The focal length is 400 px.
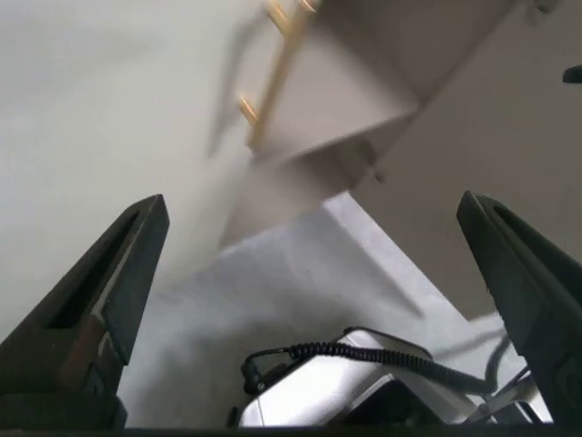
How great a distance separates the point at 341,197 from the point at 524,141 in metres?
0.511

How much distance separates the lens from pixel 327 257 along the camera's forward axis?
3.230 ft

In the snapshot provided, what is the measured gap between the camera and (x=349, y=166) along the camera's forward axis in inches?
36.98

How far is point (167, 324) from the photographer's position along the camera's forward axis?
0.772m

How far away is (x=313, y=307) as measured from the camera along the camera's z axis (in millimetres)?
920

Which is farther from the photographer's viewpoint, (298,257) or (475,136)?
(298,257)

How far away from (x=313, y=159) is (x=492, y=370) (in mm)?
706

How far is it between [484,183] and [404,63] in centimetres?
25.8

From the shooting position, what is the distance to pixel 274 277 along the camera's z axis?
907mm

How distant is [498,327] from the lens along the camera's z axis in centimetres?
114.8

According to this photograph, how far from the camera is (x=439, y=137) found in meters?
0.716

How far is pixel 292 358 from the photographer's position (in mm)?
622

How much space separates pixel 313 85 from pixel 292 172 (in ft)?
0.929

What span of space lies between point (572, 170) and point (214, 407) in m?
0.725

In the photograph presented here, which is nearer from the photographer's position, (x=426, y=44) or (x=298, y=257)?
(x=426, y=44)

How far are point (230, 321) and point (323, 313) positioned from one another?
0.223 metres

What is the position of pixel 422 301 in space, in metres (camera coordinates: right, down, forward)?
(0.353, 0.224, 1.063)

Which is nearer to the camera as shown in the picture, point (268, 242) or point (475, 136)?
point (475, 136)

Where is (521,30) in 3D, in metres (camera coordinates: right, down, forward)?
(0.319, -0.259, 0.549)

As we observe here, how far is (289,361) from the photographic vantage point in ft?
2.046

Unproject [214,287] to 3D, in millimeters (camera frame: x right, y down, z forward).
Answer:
(-165, 146, 838)
